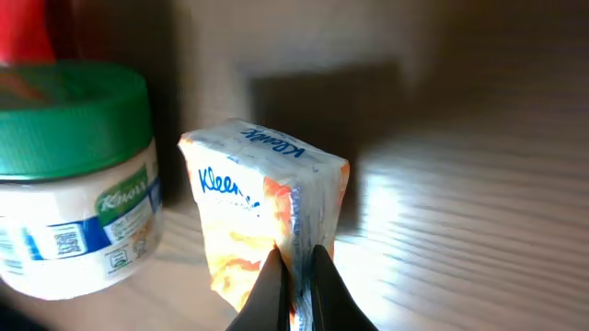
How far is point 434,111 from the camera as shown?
9.7cm

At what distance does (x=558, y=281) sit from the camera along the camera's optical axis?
0.350 ft

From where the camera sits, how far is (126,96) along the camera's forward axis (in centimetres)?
10.7

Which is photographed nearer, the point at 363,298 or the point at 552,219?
the point at 552,219

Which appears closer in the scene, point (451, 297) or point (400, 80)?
point (400, 80)

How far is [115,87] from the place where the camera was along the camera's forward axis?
11.1 centimetres

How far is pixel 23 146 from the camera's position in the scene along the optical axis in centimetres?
8.8

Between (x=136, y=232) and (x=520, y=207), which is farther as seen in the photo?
(x=136, y=232)

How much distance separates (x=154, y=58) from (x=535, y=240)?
0.536ft

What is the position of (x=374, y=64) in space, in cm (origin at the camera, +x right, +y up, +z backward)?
(2.7, 3.3, -9.8)

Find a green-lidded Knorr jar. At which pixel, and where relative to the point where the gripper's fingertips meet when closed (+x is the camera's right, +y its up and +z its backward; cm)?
(68, 175), offset (-7.3, 3.1, -0.2)

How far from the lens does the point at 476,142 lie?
0.097 metres

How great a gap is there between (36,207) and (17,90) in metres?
0.039

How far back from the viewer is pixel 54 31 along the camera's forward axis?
0.137 metres

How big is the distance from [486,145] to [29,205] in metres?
0.149

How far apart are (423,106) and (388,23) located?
0.029m

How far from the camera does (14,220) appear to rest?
3.83 inches

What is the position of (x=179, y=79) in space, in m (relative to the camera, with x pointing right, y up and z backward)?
(-0.048, 0.036, -0.128)
